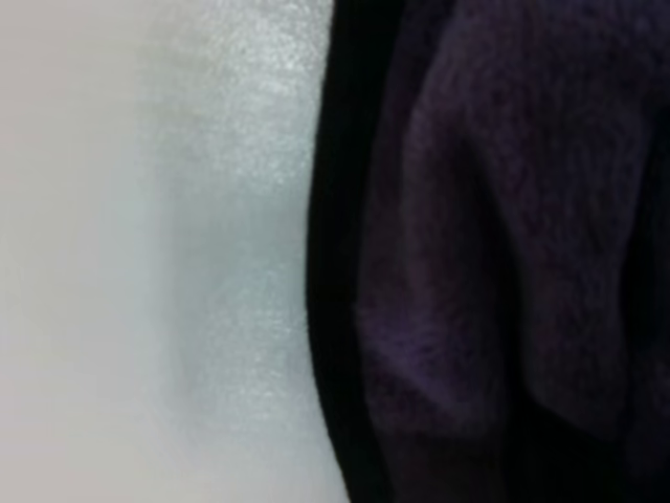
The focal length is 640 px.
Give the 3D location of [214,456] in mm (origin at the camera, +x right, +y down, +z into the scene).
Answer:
(-23, 39, 126)

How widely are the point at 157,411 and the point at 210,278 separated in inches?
1.20

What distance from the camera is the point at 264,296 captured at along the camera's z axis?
4.37 inches

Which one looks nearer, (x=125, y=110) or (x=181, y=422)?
(x=125, y=110)

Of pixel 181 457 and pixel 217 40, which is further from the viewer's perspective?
pixel 181 457

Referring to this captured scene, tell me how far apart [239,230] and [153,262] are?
0.02 meters

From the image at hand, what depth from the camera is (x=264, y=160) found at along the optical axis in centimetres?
10.1

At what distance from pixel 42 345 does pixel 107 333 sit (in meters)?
0.01

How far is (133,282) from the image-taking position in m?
0.11

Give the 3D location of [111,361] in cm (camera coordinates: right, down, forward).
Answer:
(-3.9, 1.9, 11.6)

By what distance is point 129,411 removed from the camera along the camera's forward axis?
0.12 m

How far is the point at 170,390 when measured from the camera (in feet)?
0.39

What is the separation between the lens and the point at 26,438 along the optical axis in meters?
0.12

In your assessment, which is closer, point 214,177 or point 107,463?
point 214,177

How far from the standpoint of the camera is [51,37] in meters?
0.09

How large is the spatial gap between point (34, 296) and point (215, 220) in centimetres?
3.4

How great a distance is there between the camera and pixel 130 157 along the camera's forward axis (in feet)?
0.33

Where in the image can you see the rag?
[504,262]
